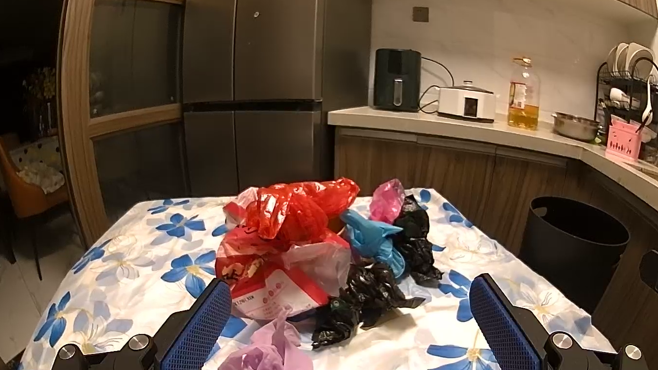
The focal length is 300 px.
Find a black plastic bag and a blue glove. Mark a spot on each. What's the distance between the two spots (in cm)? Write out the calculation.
Black plastic bag: pixel (412, 243), depth ≈ 39.2 cm
Blue glove: pixel (369, 236), depth ≈ 36.4 cm
Gap in the image plane ≈ 6.2 cm
Depth gap = 39.2 - 36.4 = 2.8 cm
Straight-line distance = √(gap in the image plane² + depth gap²) = √(6.2² + 2.8²) = 6.8 cm
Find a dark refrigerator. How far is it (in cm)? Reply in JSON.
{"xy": [277, 12], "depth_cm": 90.6}
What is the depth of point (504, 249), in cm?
46.6
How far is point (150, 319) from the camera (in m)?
0.262
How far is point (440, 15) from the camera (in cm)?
132.1
